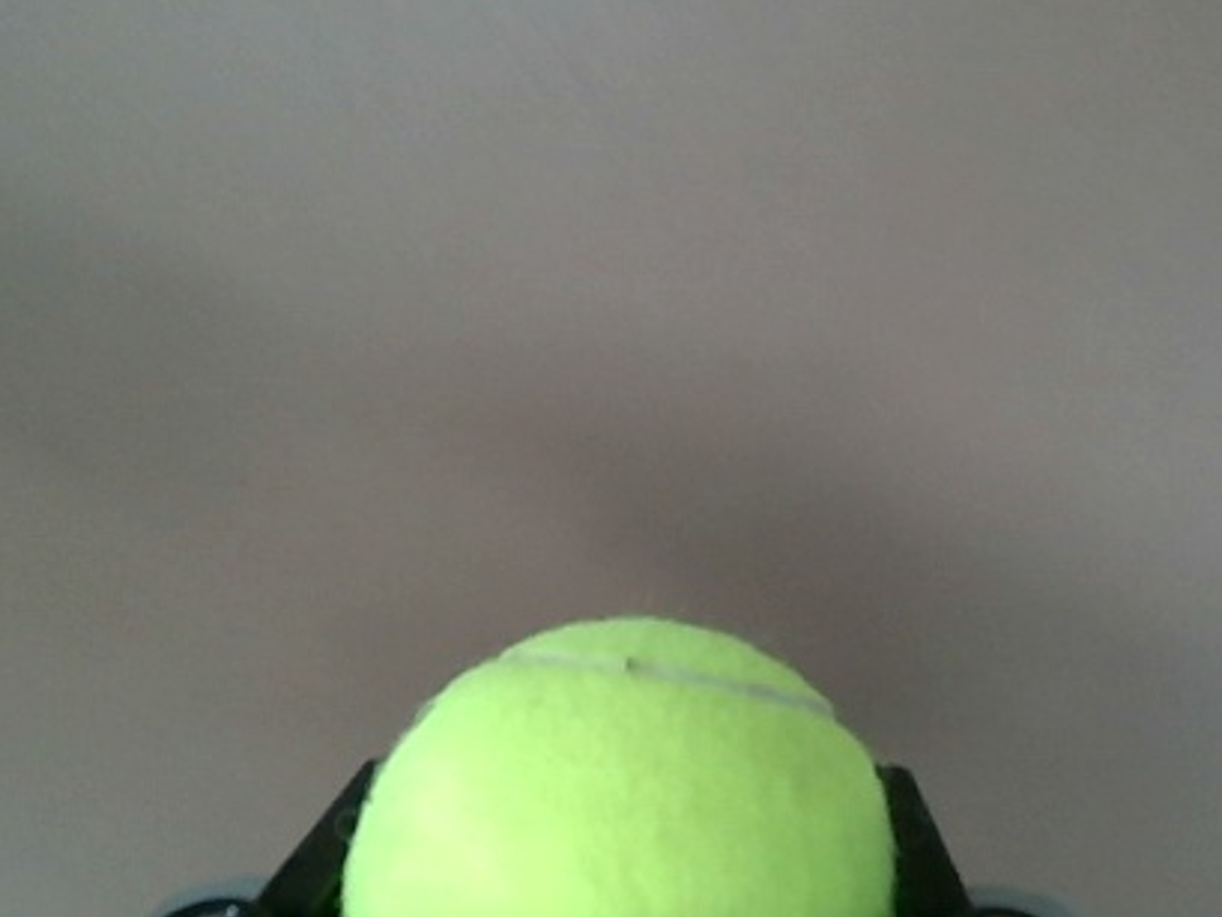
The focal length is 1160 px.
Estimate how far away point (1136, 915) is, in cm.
34.3
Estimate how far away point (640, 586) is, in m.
0.32
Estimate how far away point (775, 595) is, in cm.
32.2
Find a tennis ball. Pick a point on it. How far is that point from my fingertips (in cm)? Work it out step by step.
Where the fingertips would meet: pixel (645, 819), depth ≈ 16.4 cm
Tennis ball: pixel (616, 873), depth ≈ 12.0 cm
Ahead = object depth - fingertip depth = 12.0 - 16.4 = -4.4 cm
Right of the fingertips ≈ 0.0 cm
Down from the fingertips ≈ -1.0 cm
Total distance = √(ahead² + right² + down²) = √((-4.4)² + 0.0² + (-1.0)²) = 4.5 cm
